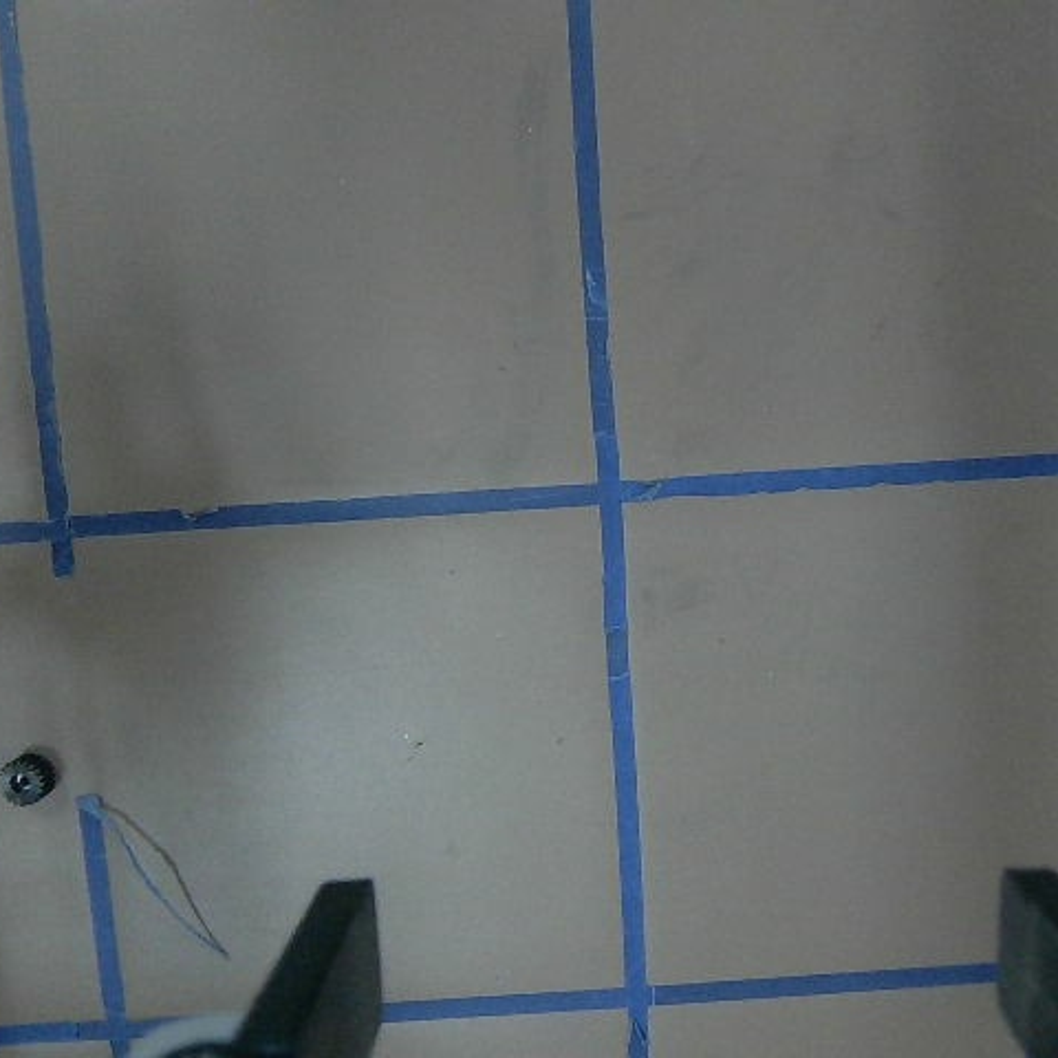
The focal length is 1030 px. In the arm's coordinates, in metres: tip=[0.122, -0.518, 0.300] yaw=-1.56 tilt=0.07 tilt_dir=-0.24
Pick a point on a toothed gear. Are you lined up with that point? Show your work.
Toothed gear: at (31, 776)
Where the gripper would land: (624, 627)
Error right in the image ~ -0.268 m
Error up in the image ~ -0.058 m
Image right, in the arm's axes = (cos(yaw), sin(yaw)) = (cos(-1.56), sin(-1.56)) = (0.011, -1.000)
Image up, in the arm's axes = (-sin(yaw), cos(yaw)) = (1.000, 0.011)
Move = error right * image right + error up * image up = -0.268 * (0.011, -1.000) + (-0.058) * (1.000, 0.011) = (-0.061, 0.267) m
Target = tip + move = (0.122, -0.518) + (-0.061, 0.267) = (0.061, -0.251) m
Length of the move = sqrt((-0.061)**2 + 0.267**2) = 0.274 m
Lined up (within 0.02 m)? 0.274 >= 0.02, so no
